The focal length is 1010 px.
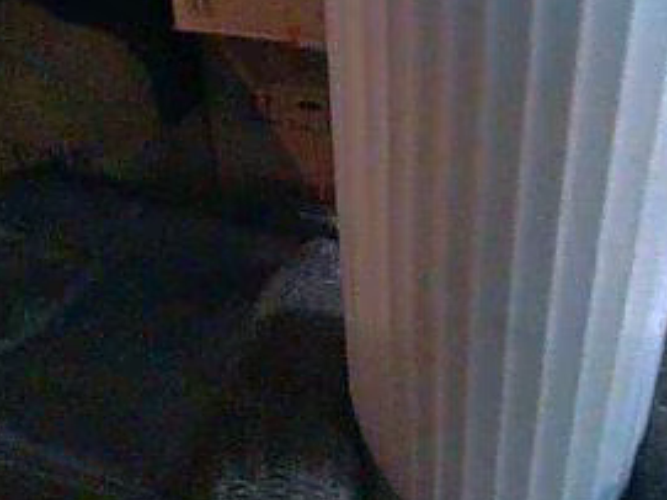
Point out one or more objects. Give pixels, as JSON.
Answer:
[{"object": "black bag", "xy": [13, 395]}]

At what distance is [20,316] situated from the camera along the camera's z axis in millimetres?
934

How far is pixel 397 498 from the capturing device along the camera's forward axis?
7.0 cm

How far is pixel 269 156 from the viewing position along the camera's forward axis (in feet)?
3.49

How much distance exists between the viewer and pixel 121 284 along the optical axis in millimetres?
953

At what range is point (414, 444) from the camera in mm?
66

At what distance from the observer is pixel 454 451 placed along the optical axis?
64mm

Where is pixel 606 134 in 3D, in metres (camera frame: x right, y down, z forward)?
(0.015, -0.006, 0.053)

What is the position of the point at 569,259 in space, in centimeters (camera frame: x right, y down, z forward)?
(1.3, 0.1, 5.6)

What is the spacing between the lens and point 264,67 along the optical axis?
0.99 metres

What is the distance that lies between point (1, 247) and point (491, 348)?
101.0 cm

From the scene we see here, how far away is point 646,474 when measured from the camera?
0.224 ft
